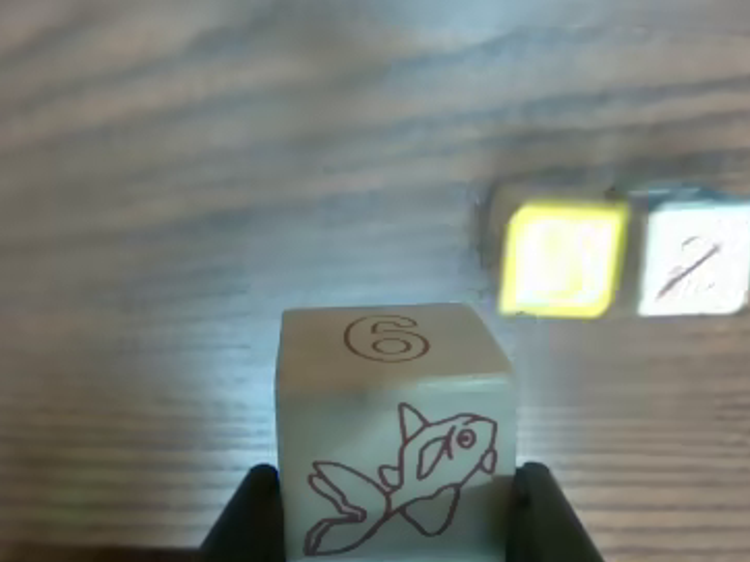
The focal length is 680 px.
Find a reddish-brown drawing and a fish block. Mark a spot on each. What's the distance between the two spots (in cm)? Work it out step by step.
Reddish-brown drawing: pixel (446, 453), depth ≈ 8.7 cm
Fish block: pixel (394, 372), depth ≈ 8.8 cm
Offset in the image plane ≈ 1.2 cm
Depth offset = 8.8 − 8.7 = 0.1 cm
Total distance = √(offset in the image plane² + depth offset²) = √(1.2² + 0.1²) = 1.2 cm
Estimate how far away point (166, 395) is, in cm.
22.1
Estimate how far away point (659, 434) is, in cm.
23.4
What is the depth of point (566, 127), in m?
0.199
